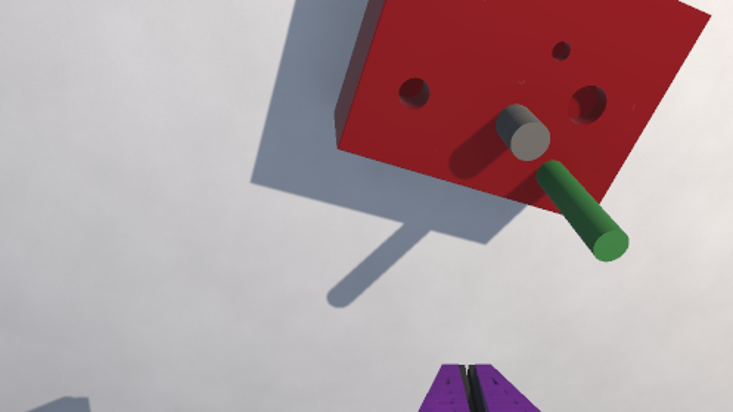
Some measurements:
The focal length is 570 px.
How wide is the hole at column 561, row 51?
roughly 0.007 meters
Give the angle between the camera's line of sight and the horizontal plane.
roughly 62°
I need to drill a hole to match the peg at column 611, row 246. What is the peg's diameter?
roughly 0.013 meters
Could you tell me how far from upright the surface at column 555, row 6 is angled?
roughly 90°
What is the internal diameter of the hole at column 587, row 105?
roughly 0.017 meters
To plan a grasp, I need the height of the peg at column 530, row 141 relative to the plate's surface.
roughly 0.022 meters
